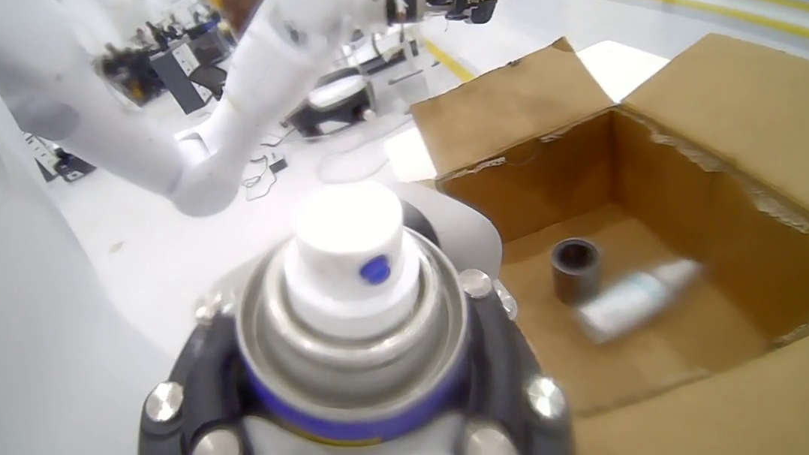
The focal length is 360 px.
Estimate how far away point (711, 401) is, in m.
0.303
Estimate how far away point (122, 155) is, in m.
0.436
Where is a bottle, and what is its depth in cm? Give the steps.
Position in the image: (645, 293)
Opposite edges: (627, 275), (652, 315)
Apparent size = √((652 − 627)² + (315 − 275)²) = 47 px
Real size ≈ 5.1 cm
Distance = focal length × real size / apparent size = 360 × 5.1 / 47 = 39.1 cm
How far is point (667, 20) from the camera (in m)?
2.344
